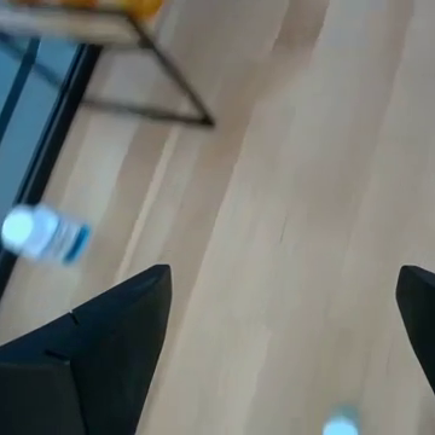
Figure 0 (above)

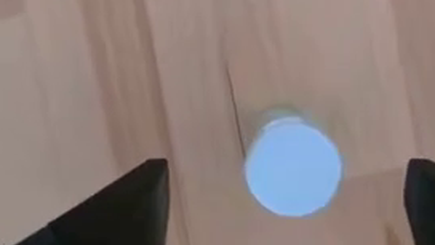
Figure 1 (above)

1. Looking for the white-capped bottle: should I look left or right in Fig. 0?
Left.
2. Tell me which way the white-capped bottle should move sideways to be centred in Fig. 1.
Left.
